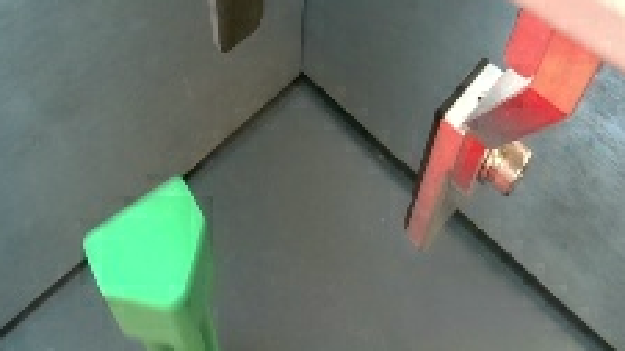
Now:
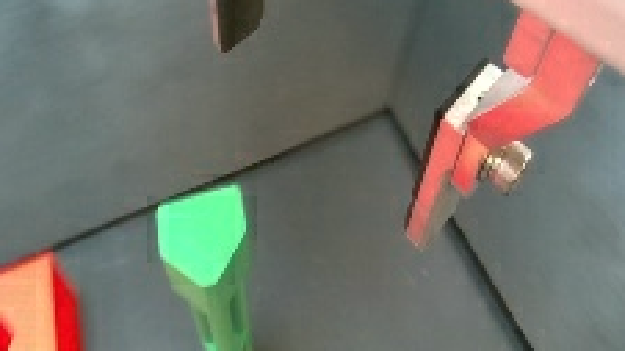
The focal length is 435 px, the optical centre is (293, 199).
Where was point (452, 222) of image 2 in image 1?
[393, 162]
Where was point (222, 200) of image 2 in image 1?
[165, 199]
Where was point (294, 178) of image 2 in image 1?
[224, 181]
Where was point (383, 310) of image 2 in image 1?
[352, 276]
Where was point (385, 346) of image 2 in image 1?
[365, 310]
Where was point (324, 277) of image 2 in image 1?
[283, 269]
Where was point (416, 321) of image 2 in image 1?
[387, 272]
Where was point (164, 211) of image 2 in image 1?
[95, 239]
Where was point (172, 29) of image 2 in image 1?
[47, 61]
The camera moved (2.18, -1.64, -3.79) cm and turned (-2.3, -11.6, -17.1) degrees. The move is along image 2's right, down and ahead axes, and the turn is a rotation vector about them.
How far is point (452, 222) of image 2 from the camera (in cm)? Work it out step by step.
In image 1: (393, 162)
Lens distortion: small, but non-square pixels can throw off triangulation
Depth by eye ≈ 38.3 cm
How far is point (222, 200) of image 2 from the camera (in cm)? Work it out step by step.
In image 1: (165, 199)
Lens distortion: small
Corrected for the turn = (165, 199) rotated by (2.3, 11.6, 17.1) degrees = (263, 158)
Disparity in y = 158 - 200 = -42 px
Pixels from centre = 158 - 199 = -41 px
Depth = (focal length × move down - pixels from centre × move ahead) / disparity = (435 × (-1.64) - (-41) × (-3.79)) / (-42) = (-713.4 - 155.39) / (-42) = -868.79 / (-42) = 20.7 cm
